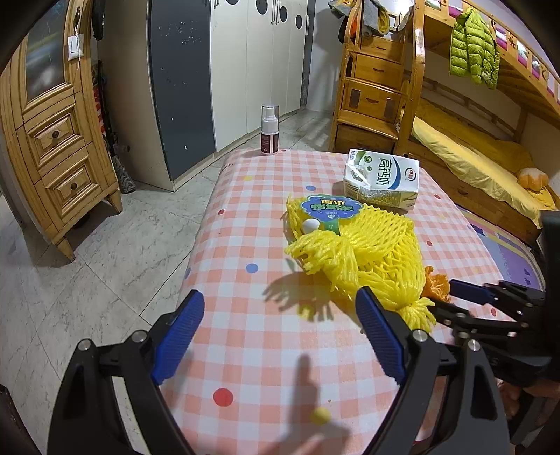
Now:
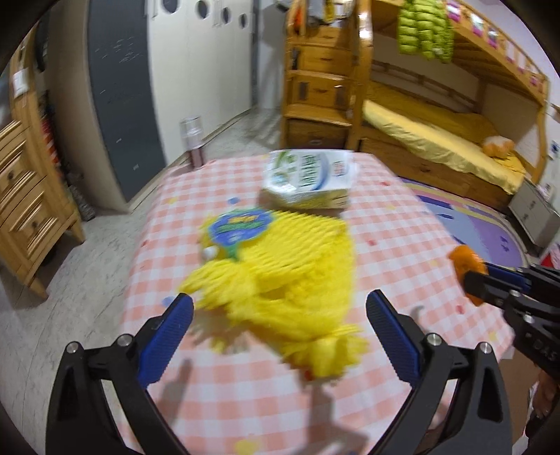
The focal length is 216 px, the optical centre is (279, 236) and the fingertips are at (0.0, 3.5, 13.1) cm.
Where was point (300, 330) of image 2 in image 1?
[390, 298]
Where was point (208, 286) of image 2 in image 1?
[319, 250]
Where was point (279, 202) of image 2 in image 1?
[358, 194]
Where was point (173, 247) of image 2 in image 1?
[253, 219]
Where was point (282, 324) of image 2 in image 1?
[375, 292]
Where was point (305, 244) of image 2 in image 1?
[386, 231]
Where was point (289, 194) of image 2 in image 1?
[367, 189]
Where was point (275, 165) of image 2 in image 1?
[356, 161]
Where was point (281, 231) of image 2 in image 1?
[367, 217]
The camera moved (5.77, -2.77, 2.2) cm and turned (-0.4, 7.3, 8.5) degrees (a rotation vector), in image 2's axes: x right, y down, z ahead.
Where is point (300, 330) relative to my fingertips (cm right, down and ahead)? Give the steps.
Same point in image 1: (390, 298)
Lens distortion: too large to triangulate
Depth by eye ≈ 13.7 cm
Right of the camera ≈ 1.5 cm
Down from the camera ≈ 6.4 cm
Offset = (right, down, depth) - fingertips = (1.5, 6.4, 13.7) - (0.0, 3.5, 13.1) = (1.5, 2.9, 0.6) cm
Would closing now pinch that exact spot? no
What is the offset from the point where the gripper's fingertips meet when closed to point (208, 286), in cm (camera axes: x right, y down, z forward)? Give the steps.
Same point in image 1: (319, 250)
Lens distortion: small
With the camera's turn undone = (319, 250) rotated by (0.4, -7.3, -8.5) degrees = (293, 244)
Disparity in x = 293 - 208 = 85 px
Pixels from centre = 293 - 279 = 14 px
Depth = (focal length · move right - pixels from centre · move ahead) / disparity = (216 · 5.77 - 14 · 2.2) / 85 = (1246.32 - 30.8) / 85 = 1215.52 / 85 = 14.3 cm
Right of the camera ≈ -5.0 cm
Down from the camera ≈ 3.5 cm
Offset = (right, down, depth) - fingertips = (-5.0, 3.5, 14.3) - (0.0, 3.5, 13.1) = (-5.0, 0.0, 1.2) cm
Would closing now pinch that exact spot? maybe
